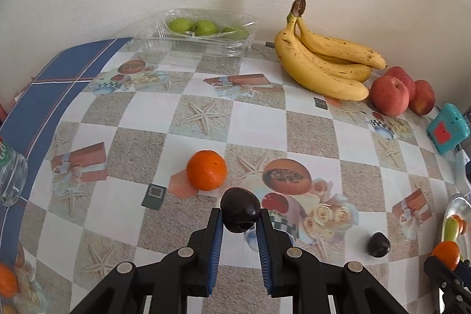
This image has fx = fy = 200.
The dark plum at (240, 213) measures 22 millimeters across.
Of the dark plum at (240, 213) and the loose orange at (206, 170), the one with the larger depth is the loose orange.
